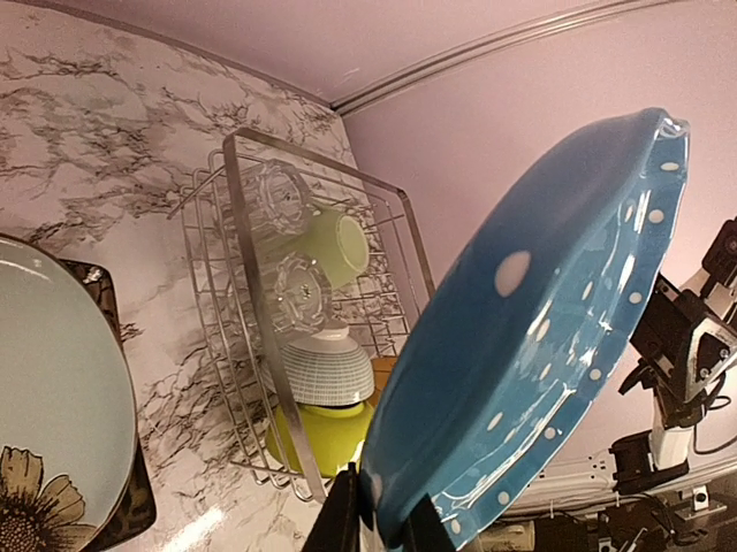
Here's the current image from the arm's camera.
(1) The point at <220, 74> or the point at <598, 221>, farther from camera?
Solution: point at <220, 74>
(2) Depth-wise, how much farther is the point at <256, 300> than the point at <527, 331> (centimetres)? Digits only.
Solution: 19.7
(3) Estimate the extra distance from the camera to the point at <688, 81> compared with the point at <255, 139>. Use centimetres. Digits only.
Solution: 23.4
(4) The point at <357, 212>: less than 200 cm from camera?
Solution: Yes
